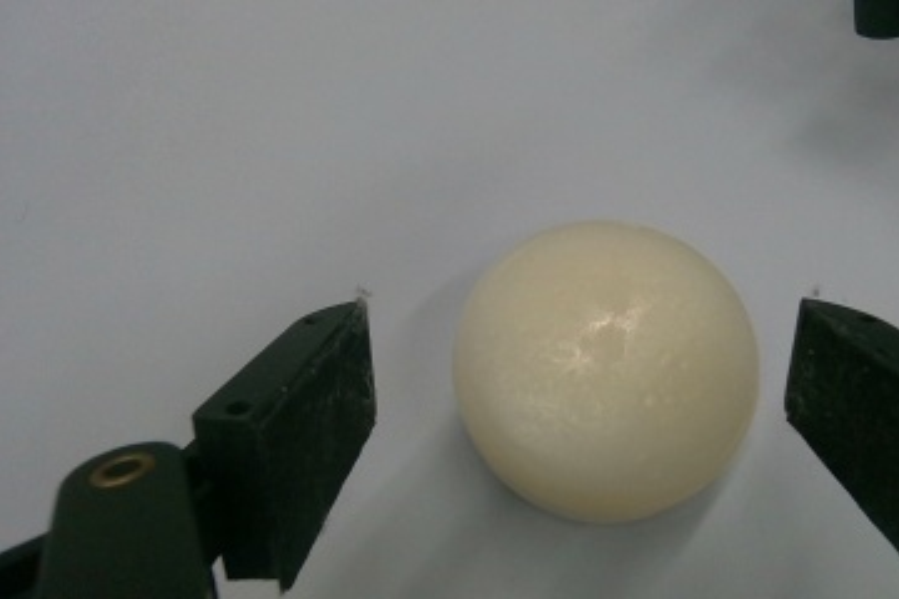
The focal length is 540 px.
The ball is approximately 65 millimetres in width.
